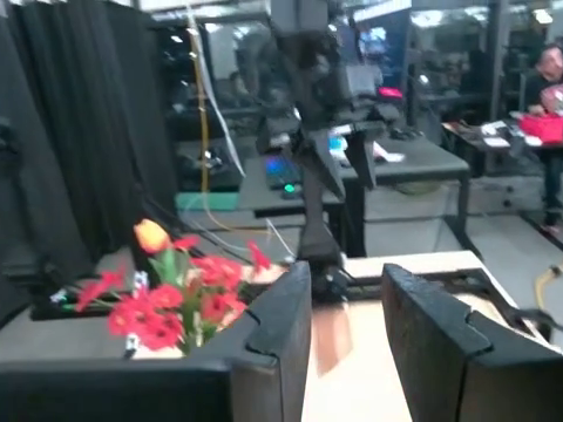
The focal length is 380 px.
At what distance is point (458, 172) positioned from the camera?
1.226 meters

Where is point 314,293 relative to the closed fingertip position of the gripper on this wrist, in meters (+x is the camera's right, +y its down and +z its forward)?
(0.055, 0.162, 0.723)

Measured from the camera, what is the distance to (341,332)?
742 mm

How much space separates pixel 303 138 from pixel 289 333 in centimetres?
37.0

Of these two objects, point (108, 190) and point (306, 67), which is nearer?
point (306, 67)

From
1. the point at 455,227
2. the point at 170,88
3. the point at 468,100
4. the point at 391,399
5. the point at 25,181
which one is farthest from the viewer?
the point at 170,88

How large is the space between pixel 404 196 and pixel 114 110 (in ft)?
8.708

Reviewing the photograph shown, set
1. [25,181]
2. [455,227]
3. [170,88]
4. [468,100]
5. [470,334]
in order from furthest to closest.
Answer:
1. [170,88]
2. [468,100]
3. [455,227]
4. [25,181]
5. [470,334]

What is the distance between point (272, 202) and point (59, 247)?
6.940 ft

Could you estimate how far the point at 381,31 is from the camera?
1.262 metres

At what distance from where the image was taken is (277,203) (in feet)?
4.286

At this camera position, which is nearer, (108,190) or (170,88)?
(108,190)

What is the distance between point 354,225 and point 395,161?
11.03 inches

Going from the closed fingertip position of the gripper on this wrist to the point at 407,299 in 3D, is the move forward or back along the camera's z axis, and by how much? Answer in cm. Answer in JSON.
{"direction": "back", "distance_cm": 2.8}

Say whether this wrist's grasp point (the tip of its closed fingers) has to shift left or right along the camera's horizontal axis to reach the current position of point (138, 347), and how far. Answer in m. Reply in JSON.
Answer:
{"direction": "left", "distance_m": 0.304}

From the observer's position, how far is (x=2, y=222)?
2.463 metres

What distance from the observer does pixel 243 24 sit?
153.30 inches

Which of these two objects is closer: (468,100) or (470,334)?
(470,334)

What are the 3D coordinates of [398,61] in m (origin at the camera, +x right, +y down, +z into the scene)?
(0.370, -0.472, 1.168)

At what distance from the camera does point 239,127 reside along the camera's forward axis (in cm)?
399.0

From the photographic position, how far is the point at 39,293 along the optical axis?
0.890 m

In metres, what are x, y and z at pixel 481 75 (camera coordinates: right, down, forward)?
(2.028, -1.375, 3.664)

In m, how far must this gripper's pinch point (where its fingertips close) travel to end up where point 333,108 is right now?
0.358

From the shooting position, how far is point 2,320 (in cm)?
248.0

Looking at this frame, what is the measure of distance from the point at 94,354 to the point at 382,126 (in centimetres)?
228.8

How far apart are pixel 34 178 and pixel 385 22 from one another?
2.424 m

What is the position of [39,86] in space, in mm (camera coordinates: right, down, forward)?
(-1646, -854, 2740)
